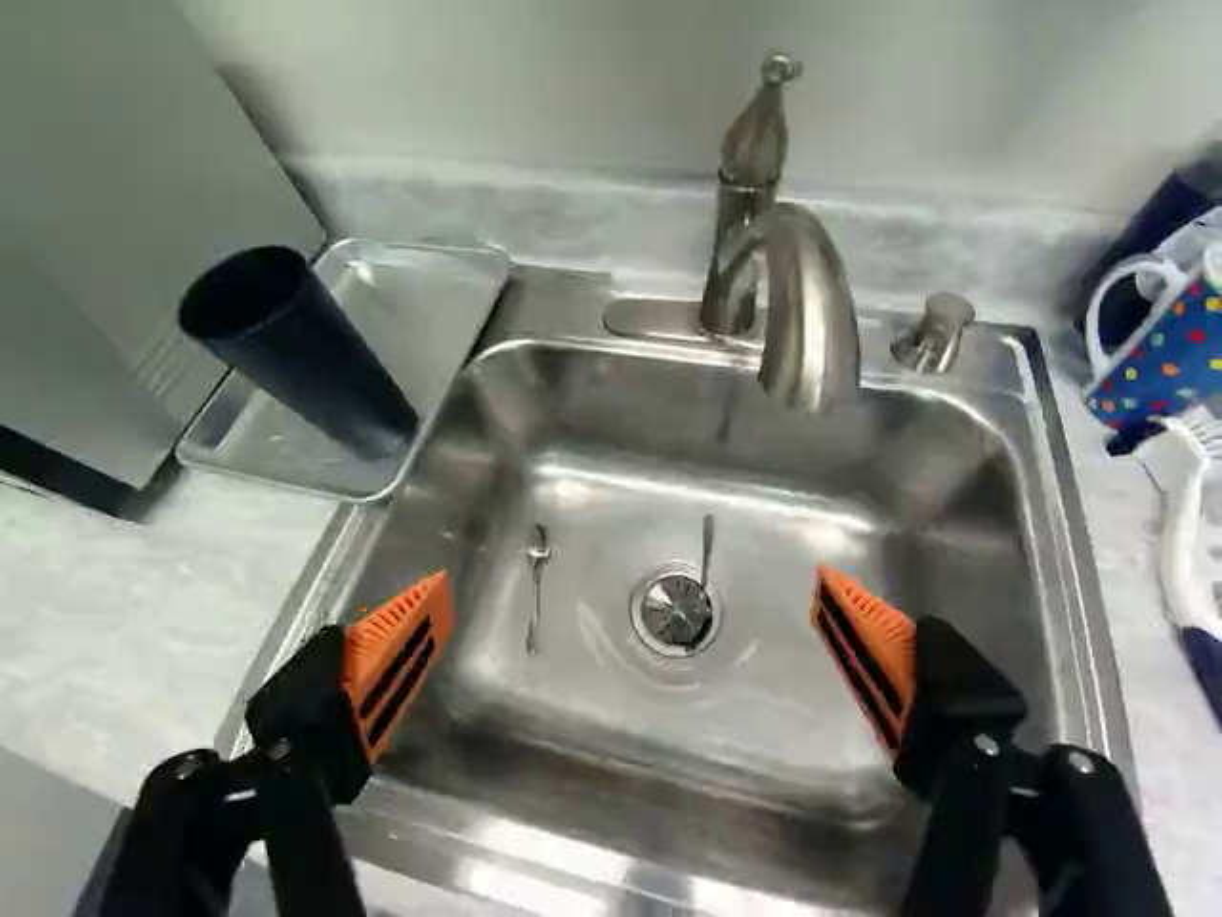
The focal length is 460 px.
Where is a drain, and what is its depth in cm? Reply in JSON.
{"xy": [676, 612], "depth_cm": 57.1}
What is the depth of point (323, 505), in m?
0.415
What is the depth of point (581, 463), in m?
0.628
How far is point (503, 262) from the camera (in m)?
0.519
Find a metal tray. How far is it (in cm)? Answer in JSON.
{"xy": [417, 300], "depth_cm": 52.9}
